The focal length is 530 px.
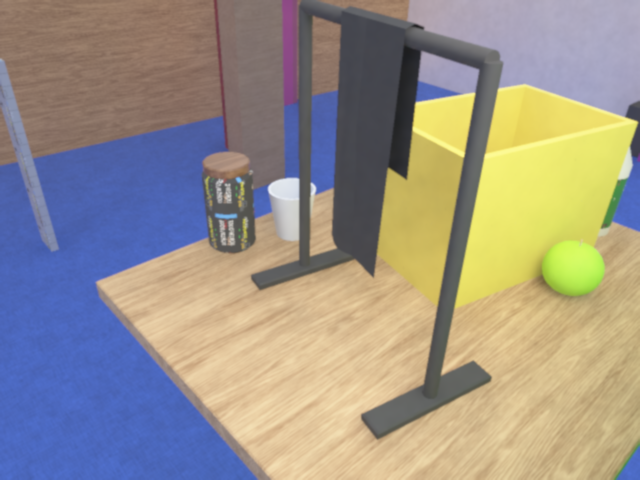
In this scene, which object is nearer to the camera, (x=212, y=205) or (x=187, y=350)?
(x=187, y=350)

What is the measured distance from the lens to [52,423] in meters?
1.586

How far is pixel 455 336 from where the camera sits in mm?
672

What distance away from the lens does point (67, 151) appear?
3319 millimetres

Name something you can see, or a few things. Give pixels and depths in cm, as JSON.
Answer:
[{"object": "jar", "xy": [229, 202], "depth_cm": 76.9}]

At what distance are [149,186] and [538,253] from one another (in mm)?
2532

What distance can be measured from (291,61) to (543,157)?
363.3cm

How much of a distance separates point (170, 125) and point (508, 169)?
133.97 inches

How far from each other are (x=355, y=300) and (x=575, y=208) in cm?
33.9

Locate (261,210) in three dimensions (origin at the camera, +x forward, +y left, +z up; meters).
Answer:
(2.724, 0.302, 0.152)

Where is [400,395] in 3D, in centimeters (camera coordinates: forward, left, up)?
(57.4, -8.8, -16.9)

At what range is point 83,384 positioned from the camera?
5.632ft

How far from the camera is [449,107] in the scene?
0.797 metres

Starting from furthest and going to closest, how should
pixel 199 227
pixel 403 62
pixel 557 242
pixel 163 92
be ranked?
1. pixel 163 92
2. pixel 199 227
3. pixel 557 242
4. pixel 403 62

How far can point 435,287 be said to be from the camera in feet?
2.344

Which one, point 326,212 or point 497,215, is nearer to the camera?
point 497,215

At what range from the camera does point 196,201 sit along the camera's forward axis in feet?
9.162

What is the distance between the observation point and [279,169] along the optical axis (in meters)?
2.984
